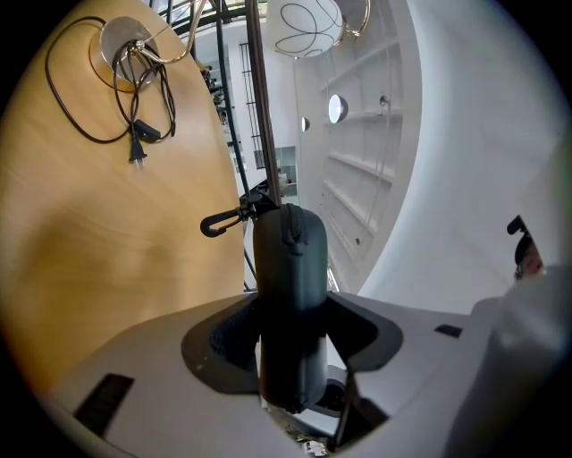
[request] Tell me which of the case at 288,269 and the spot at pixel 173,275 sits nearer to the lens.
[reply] case at 288,269
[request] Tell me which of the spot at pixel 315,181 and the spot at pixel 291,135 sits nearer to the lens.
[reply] spot at pixel 291,135
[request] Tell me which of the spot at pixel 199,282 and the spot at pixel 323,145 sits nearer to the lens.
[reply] spot at pixel 199,282
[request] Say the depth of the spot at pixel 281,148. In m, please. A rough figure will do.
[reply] 5.3
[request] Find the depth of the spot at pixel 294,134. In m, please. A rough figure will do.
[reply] 5.0
